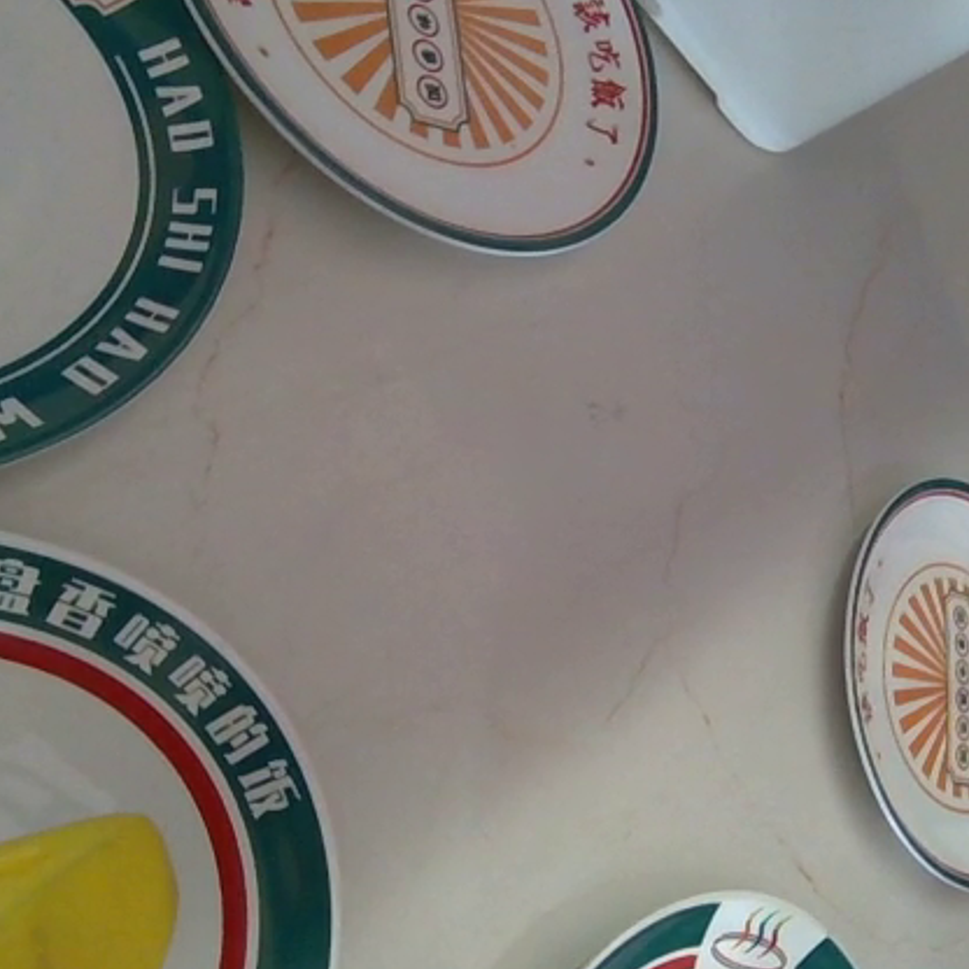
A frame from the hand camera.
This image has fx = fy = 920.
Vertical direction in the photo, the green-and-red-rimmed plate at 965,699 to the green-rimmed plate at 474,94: up.
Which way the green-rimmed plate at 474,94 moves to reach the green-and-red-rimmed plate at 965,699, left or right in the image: right.
